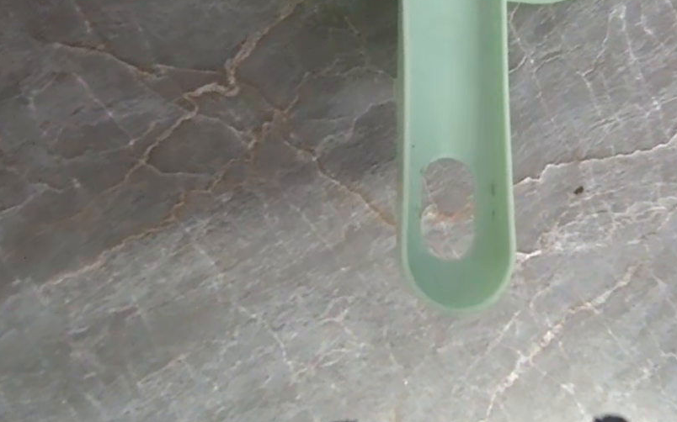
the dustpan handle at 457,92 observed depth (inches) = 5
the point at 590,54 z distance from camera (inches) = 7
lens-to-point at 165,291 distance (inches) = 7
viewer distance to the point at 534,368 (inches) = 7
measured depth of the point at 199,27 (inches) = 7
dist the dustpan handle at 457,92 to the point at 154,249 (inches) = 4
